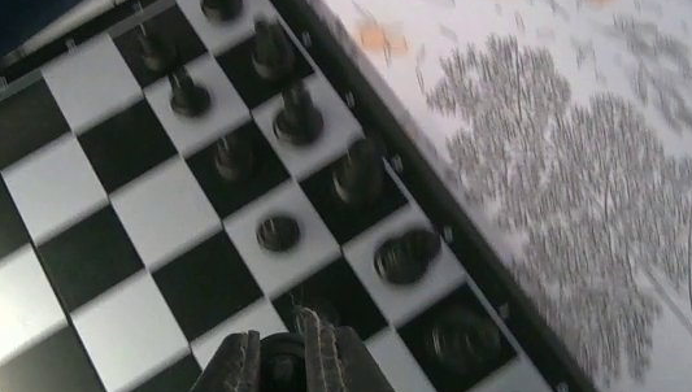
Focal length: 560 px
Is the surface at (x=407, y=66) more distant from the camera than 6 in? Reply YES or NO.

YES

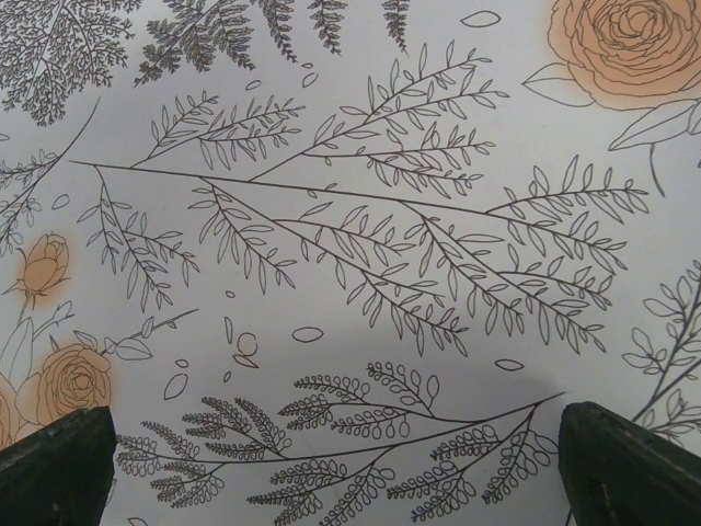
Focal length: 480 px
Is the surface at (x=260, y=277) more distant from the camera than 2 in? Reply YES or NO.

YES

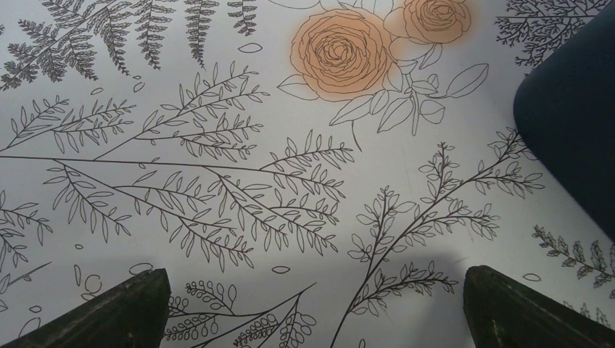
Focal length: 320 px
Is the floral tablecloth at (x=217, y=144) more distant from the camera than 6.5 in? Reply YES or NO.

NO

